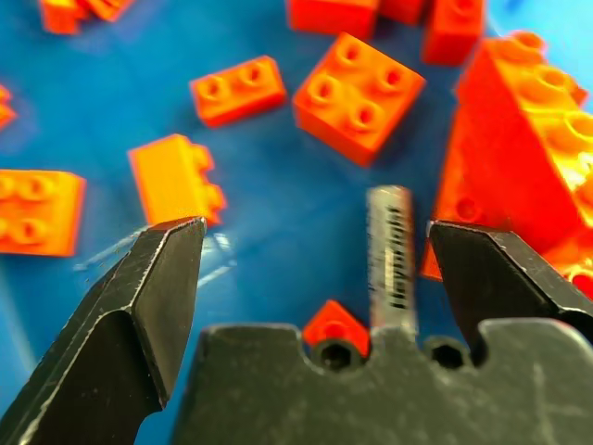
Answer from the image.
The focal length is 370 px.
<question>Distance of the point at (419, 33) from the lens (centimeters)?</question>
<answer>14.4 cm</answer>
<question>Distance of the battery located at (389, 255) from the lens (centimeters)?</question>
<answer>11.9 cm</answer>
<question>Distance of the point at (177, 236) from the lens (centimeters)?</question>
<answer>8.3 cm</answer>
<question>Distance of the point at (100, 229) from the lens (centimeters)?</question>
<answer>13.9 cm</answer>
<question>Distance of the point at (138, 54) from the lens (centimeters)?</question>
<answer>15.6 cm</answer>
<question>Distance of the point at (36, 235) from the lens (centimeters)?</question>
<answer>12.6 cm</answer>
